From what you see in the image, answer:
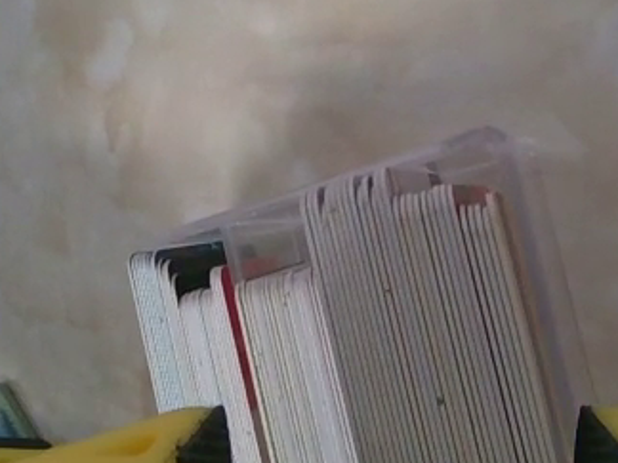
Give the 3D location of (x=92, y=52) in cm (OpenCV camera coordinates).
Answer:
(-7.0, -5.8, 24.8)

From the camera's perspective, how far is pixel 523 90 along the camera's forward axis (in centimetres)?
16.1

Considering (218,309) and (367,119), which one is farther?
(367,119)

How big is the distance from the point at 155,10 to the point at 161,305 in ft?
0.354

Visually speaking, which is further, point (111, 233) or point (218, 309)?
point (111, 233)

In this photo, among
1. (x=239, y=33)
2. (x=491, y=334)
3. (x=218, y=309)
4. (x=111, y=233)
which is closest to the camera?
(x=491, y=334)

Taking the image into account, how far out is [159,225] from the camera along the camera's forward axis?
0.237m

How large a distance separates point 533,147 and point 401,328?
0.209 ft

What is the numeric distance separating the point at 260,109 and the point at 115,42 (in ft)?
0.209

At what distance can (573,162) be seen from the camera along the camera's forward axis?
0.156m

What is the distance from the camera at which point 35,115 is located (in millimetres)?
270

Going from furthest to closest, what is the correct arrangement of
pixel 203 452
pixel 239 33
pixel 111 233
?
pixel 111 233 → pixel 239 33 → pixel 203 452

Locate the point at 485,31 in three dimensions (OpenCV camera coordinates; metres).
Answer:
(0.040, -0.045, 0.164)

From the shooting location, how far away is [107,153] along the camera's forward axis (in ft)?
0.816

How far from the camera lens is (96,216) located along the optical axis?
256 millimetres

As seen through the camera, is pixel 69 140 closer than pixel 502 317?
No

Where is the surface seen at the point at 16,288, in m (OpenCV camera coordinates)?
(-0.105, 0.020, 0.288)

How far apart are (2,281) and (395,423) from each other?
21.2 cm

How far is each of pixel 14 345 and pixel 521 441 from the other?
0.227 metres

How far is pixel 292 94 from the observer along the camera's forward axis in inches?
7.88

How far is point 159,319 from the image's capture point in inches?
6.32

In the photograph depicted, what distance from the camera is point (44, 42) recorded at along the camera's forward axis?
0.861 ft
